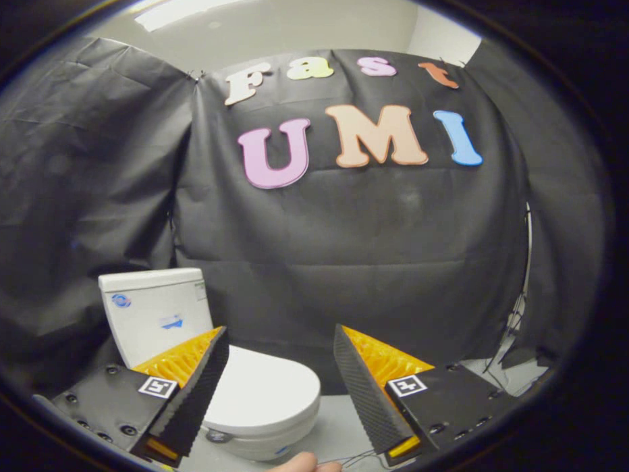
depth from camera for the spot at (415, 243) 66 cm
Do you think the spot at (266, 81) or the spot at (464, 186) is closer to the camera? the spot at (464, 186)
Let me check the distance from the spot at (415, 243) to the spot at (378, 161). 33 cm
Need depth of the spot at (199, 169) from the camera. 80 cm
